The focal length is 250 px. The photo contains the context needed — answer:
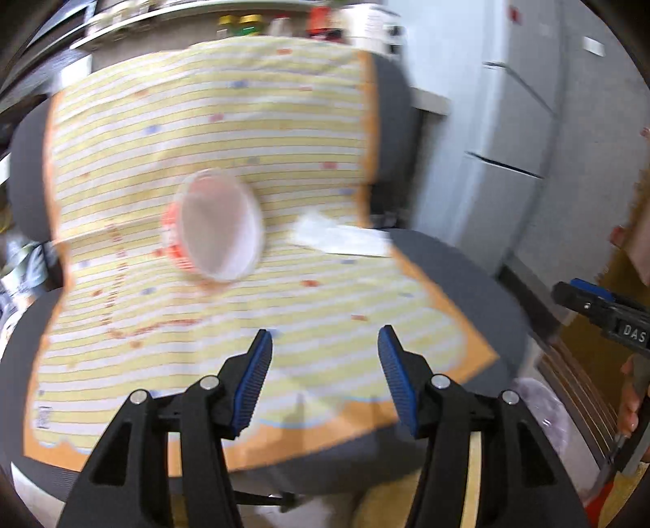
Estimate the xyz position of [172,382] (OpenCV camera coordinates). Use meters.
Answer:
(-0.139, 0.098, 0.182)

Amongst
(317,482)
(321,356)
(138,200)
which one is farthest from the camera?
(138,200)

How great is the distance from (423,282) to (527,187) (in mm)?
736

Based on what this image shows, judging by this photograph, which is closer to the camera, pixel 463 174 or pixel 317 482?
pixel 317 482

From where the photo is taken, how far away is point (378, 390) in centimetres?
20.6

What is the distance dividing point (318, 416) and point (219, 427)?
0.137 metres

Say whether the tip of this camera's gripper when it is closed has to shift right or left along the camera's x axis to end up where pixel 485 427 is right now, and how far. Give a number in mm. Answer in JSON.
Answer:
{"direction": "right", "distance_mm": 51}

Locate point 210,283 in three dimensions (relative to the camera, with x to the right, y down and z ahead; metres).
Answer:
(-0.146, 0.011, 0.298)

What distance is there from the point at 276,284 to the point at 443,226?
1.876ft

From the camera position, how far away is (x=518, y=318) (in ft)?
0.914

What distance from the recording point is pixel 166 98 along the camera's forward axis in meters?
0.232

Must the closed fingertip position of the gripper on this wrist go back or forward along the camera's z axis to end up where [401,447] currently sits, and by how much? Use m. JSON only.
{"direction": "forward", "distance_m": 0.032}

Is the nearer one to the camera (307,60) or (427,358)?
(427,358)

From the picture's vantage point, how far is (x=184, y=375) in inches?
7.50

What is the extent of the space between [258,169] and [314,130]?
10.5 cm

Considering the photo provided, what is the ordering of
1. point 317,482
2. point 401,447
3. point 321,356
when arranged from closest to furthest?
point 317,482 → point 401,447 → point 321,356

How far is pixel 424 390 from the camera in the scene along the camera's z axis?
7.1cm

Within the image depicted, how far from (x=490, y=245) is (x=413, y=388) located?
90.0 cm

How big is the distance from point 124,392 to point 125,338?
0.073 metres

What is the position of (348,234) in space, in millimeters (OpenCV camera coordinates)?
(41, -68, 419)

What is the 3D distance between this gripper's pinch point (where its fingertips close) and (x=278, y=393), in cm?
9.7

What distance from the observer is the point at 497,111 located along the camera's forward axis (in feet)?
1.276

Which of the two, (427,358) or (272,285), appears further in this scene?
(272,285)

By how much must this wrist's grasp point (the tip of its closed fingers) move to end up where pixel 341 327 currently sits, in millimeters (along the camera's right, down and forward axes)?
(18, 23, 133)

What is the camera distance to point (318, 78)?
0.306m

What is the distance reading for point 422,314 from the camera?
11.24 inches

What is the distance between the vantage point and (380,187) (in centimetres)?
45.8
